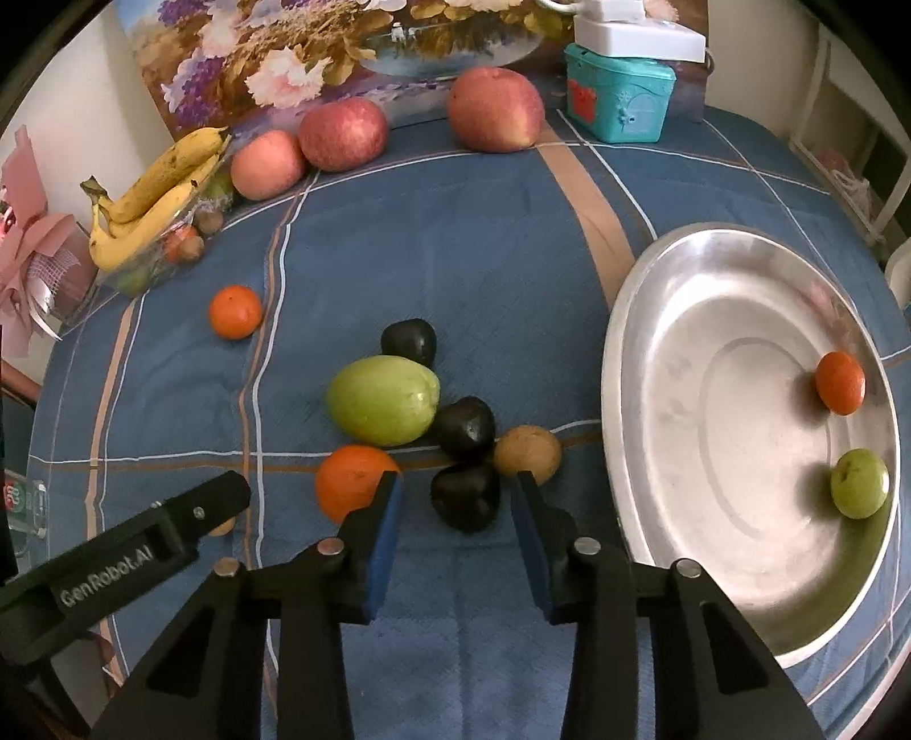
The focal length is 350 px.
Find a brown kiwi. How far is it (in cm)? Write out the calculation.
Position in the image: (526, 453)
Edges: (496, 444), (561, 461)
Span in pixels = √((561 − 496)² + (461 − 444)²) = 67 px
Physical span ≈ 2.7 cm
Distance from the camera = focal length × physical span / span in pixels = 350 × 2.7 / 67 = 14.1 cm
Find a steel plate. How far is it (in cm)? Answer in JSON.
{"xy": [672, 341], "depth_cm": 15.3}
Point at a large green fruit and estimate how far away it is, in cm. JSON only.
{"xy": [382, 407], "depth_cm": 13.4}
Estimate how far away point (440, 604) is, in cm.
12.9
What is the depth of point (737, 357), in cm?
14.6
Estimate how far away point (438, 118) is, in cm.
27.2
